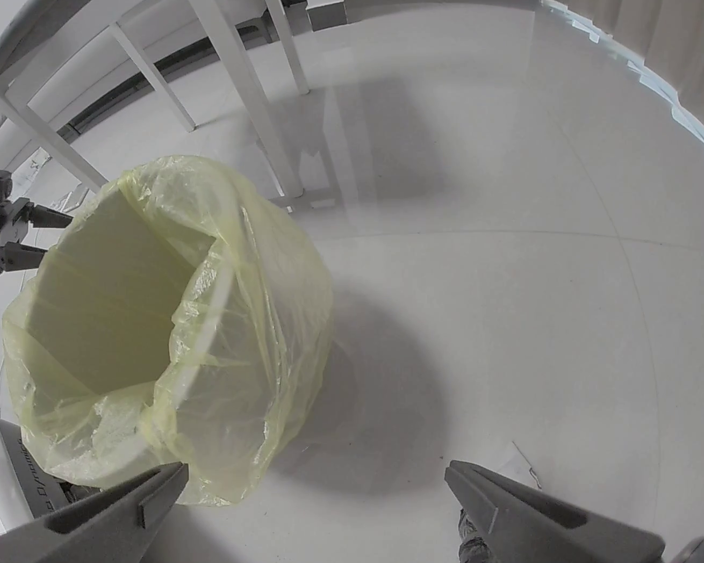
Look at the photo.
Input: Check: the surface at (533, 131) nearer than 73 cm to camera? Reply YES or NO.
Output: YES
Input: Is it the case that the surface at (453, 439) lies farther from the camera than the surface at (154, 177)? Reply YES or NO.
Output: YES
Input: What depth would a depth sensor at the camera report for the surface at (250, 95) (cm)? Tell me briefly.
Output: About 29.9 cm from the camera.
